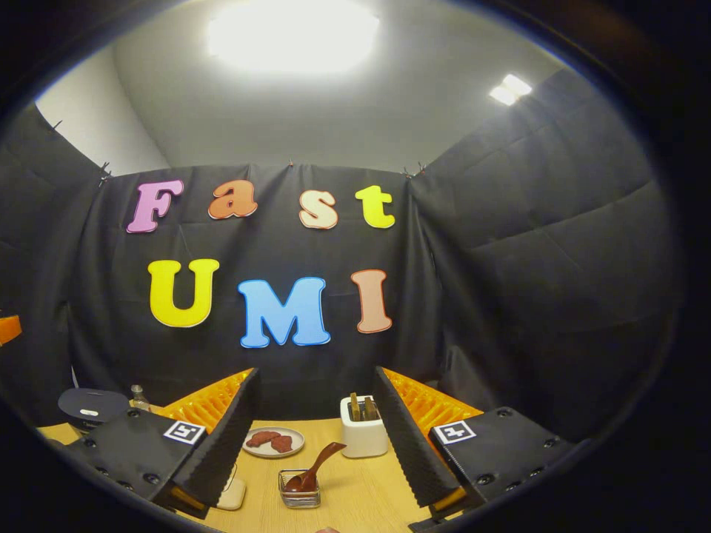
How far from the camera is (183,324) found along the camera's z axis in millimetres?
752

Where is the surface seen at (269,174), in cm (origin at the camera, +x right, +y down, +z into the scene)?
(-44.6, -57.0, 113.1)

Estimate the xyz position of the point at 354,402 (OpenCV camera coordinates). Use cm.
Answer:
(1.3, 41.6, 54.8)

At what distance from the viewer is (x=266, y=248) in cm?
97.9

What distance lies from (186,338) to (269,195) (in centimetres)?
85.7

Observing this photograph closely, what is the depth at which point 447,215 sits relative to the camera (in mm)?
1117

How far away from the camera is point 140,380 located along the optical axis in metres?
0.581

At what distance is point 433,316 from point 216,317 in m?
0.966

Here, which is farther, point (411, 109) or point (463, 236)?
point (411, 109)

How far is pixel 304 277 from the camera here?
98.6 centimetres

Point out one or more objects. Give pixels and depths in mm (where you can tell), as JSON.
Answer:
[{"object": "plate", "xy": [274, 441], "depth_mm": 517}, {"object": "wooden spoon", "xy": [314, 468]}, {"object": "table", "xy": [361, 495]}]

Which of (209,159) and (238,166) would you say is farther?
(209,159)

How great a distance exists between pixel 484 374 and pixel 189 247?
4.759ft

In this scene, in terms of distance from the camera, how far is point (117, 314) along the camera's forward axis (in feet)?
2.061

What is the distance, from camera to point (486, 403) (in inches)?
28.40

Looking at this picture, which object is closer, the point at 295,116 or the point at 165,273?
the point at 165,273

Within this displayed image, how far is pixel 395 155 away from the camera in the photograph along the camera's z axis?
2.347 metres

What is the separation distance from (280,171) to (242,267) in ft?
2.135
